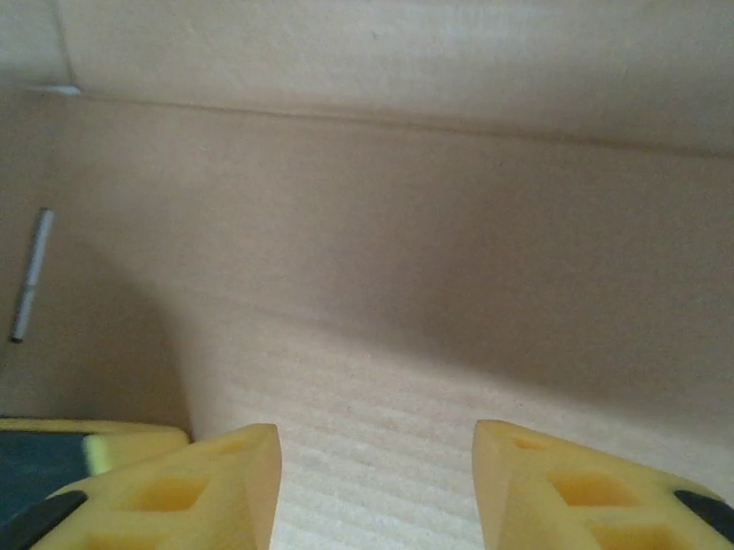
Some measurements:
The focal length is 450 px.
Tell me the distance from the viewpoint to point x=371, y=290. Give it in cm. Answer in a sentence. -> Point x=371, y=290 lies at roughly 15cm from the camera.
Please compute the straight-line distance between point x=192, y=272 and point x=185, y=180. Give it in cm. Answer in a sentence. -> The segment joining point x=192, y=272 and point x=185, y=180 has a length of 4cm.
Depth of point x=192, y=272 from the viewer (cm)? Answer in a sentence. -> The camera is separated from point x=192, y=272 by 17cm.
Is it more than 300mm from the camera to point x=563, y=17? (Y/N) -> N
